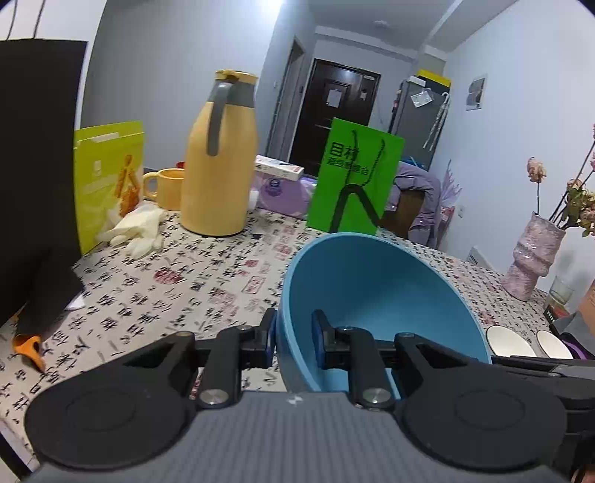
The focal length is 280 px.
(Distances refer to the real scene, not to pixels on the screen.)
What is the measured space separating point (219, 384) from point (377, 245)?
0.16 m

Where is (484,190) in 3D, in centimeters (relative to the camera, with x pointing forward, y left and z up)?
(159.0, -131.7, 40.1)

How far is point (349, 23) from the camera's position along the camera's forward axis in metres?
3.30

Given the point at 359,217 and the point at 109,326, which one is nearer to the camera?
the point at 109,326

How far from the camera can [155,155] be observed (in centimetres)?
299.0

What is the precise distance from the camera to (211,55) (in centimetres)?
241.0

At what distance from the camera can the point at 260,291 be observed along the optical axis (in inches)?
16.36

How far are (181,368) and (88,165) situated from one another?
417mm

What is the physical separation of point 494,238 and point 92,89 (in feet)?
16.08

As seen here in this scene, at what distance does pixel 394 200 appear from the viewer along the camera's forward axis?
129.5cm

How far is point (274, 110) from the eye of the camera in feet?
11.04

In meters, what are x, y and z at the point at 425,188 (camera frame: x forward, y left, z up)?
(1.242, -0.633, 0.287)

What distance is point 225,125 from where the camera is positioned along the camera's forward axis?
447 mm

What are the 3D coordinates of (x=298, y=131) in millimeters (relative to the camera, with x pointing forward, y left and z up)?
(4766, -49, 2106)

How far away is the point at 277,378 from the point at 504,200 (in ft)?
5.62

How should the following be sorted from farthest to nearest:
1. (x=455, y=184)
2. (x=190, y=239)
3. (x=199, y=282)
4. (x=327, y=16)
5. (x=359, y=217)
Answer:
1. (x=327, y=16)
2. (x=455, y=184)
3. (x=359, y=217)
4. (x=190, y=239)
5. (x=199, y=282)

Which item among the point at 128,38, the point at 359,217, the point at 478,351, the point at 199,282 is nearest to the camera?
the point at 478,351

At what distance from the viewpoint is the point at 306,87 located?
440.4cm

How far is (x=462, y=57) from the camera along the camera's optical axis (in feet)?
7.25

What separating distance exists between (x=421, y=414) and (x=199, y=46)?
3.44m

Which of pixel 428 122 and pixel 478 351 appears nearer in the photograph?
pixel 478 351

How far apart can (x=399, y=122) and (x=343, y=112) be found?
1945 millimetres

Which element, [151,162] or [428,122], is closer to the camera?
[428,122]
